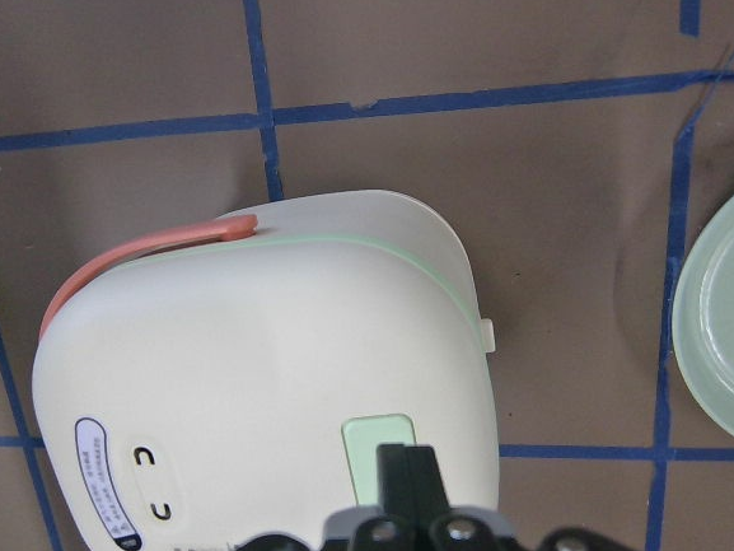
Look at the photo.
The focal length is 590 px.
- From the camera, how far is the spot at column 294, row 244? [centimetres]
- The spot at column 294, row 244 sits about 21.8 centimetres away.
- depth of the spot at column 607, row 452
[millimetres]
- It's roughly 400 millimetres from the lens.
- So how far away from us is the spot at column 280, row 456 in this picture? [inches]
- I'd say 8.5 inches.
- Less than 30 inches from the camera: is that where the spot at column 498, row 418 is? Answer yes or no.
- Yes
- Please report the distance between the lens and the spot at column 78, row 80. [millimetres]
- Roughly 377 millimetres from the viewpoint.
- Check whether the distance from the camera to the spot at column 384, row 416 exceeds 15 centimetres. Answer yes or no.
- Yes
